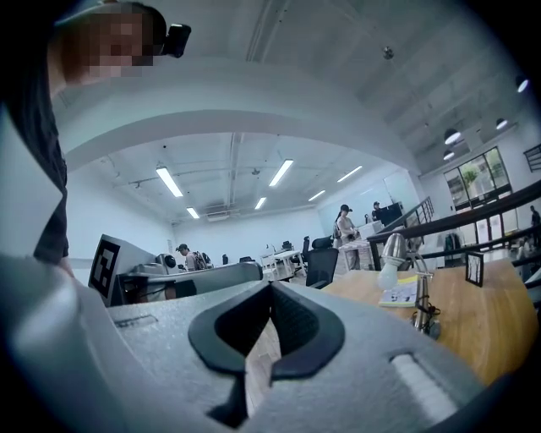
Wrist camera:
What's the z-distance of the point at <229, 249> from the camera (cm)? around 518.3 cm
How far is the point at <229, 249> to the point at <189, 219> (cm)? around 218.4 cm
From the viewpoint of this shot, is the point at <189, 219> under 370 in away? yes
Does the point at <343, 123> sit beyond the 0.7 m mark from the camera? yes
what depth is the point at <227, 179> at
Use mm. around 3773 mm
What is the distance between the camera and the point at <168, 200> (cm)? around 360.5 cm
